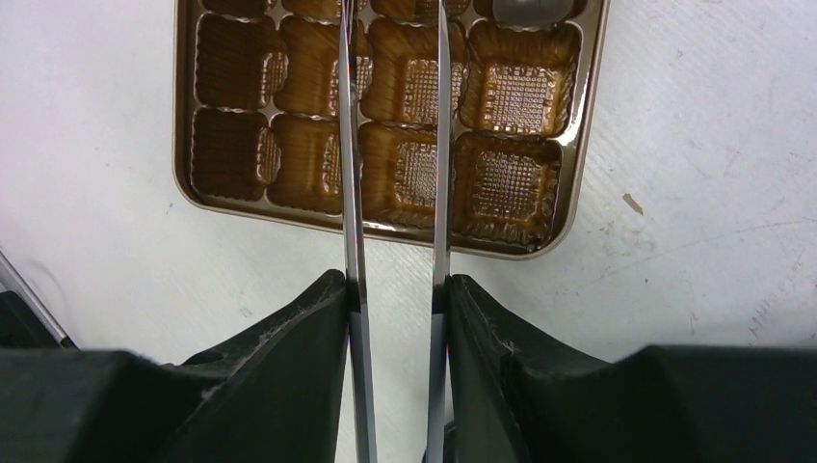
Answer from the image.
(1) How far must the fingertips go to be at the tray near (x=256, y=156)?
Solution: 5.3 in.
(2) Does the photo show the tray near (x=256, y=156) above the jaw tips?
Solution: Yes.
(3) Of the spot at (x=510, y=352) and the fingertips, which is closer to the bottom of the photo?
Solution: The spot at (x=510, y=352).
